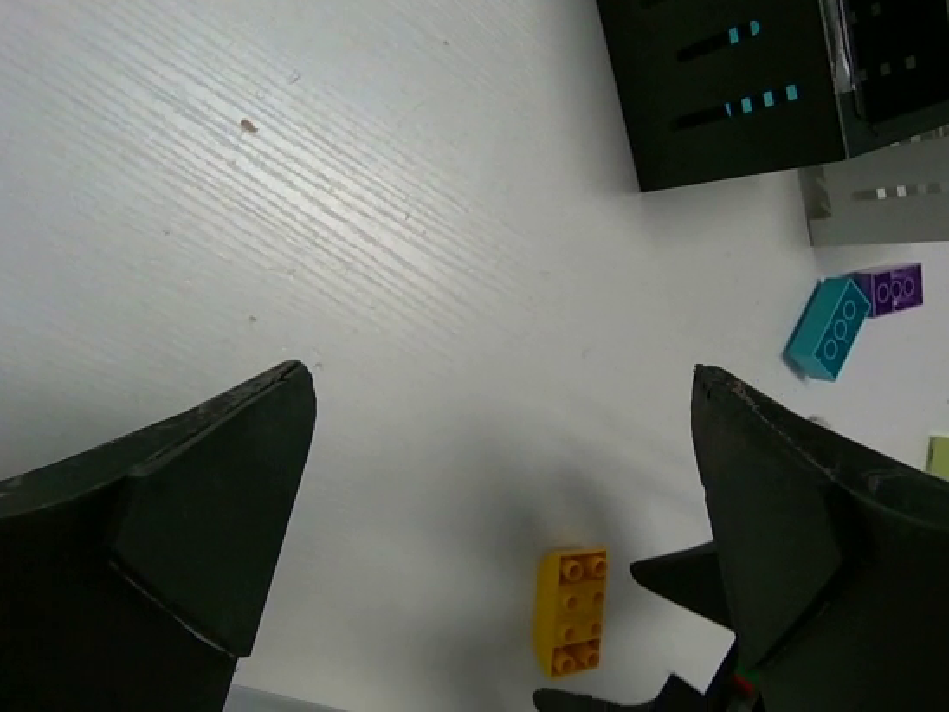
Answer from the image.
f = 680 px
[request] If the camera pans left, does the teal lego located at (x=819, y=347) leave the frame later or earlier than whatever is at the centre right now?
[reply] earlier
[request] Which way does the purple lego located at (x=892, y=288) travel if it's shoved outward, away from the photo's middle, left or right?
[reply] right
